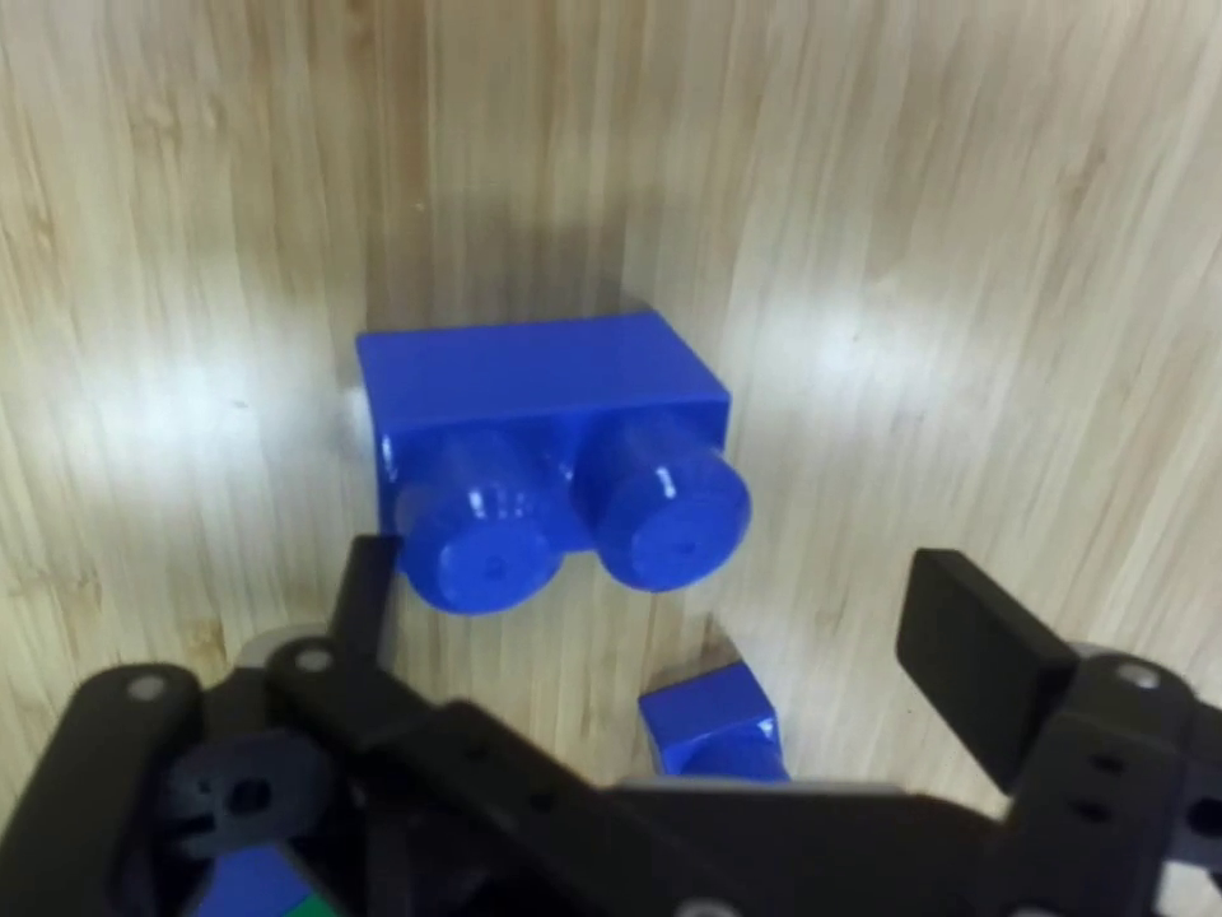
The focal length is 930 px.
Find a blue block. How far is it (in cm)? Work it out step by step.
Position in the image: (547, 422)
Opposite edges: (377, 479), (725, 436)
Size in the image = √((725 − 377)² + (479 − 436)²) = 351 px
Real size ≈ 6.0 cm
Depth = focal length × real size ÷ size in the image = 930 × 6.0 ÷ 351 = 15.9 cm
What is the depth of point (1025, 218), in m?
0.20
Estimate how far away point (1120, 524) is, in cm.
25.2
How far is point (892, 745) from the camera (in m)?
0.28
